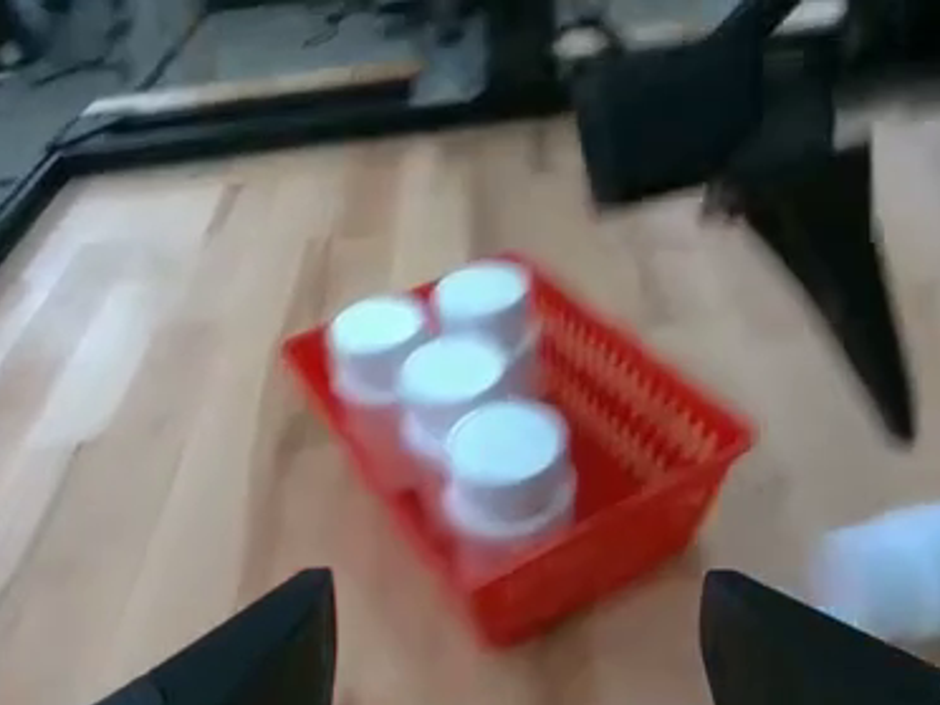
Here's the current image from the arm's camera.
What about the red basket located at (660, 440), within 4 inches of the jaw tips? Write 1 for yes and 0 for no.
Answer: 0
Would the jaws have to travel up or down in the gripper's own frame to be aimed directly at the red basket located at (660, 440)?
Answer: down
